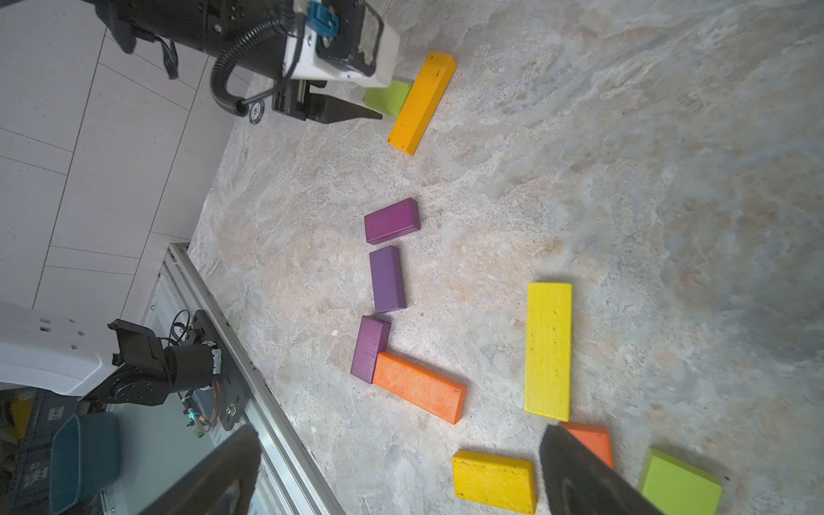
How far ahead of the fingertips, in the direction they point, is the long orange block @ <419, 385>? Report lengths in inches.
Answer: 5.2 in
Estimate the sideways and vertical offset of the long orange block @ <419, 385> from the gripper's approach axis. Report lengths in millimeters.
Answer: 16 mm right / 116 mm down
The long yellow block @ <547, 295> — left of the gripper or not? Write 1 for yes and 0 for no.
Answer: 0
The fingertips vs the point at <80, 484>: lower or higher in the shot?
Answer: higher
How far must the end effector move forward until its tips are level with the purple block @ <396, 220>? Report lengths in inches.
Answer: 9.0 in
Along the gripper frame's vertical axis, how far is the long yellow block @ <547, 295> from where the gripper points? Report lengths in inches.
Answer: 0.9 in down
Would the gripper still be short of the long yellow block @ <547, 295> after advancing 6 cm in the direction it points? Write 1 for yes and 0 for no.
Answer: 1
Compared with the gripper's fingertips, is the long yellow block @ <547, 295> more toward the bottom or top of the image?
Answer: top
